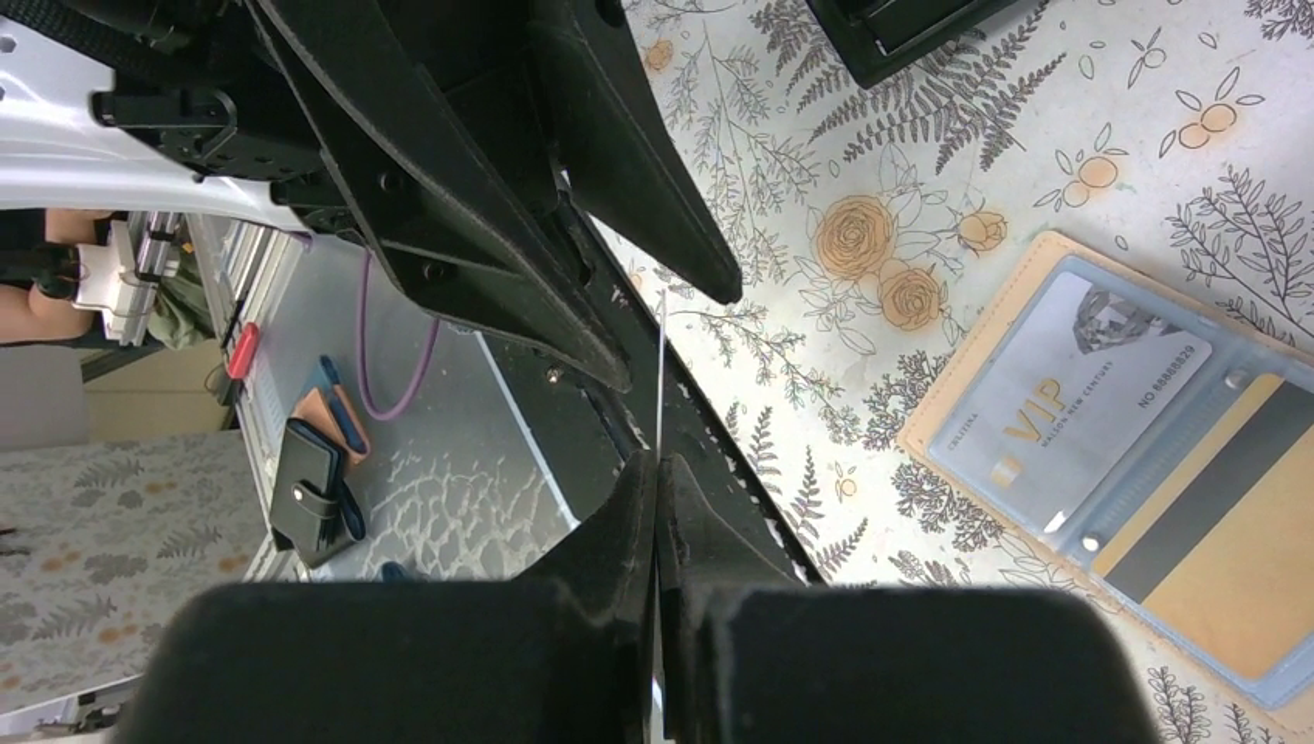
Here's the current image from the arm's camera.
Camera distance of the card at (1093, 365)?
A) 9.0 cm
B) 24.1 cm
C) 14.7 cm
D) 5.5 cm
B

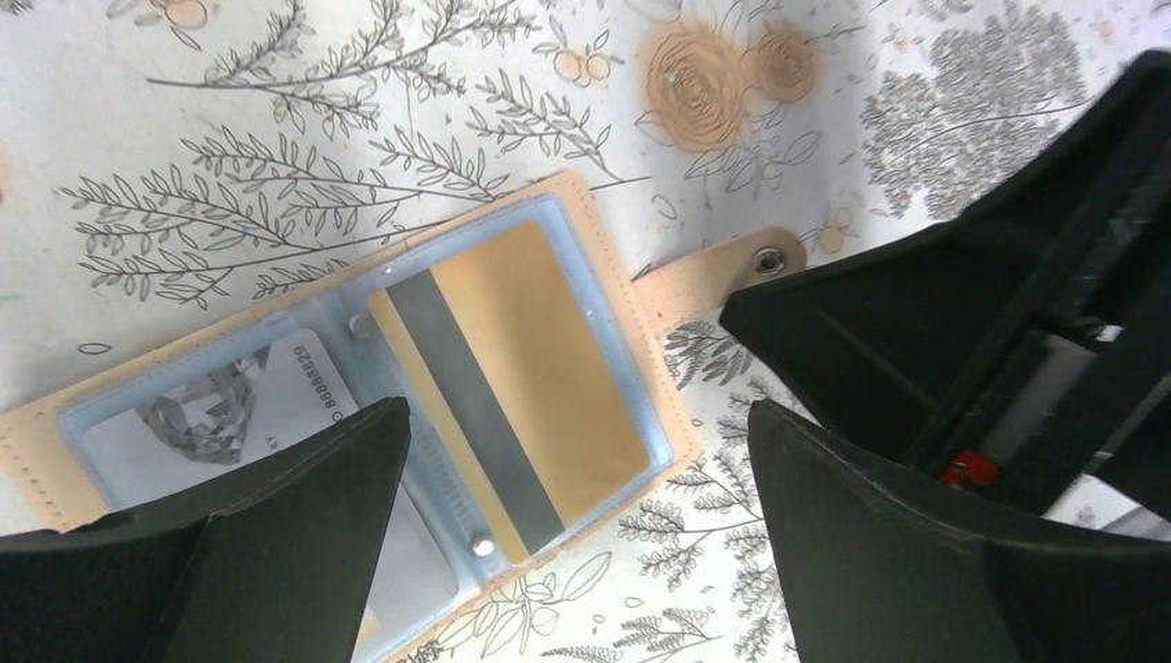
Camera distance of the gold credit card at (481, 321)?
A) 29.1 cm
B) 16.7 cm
B

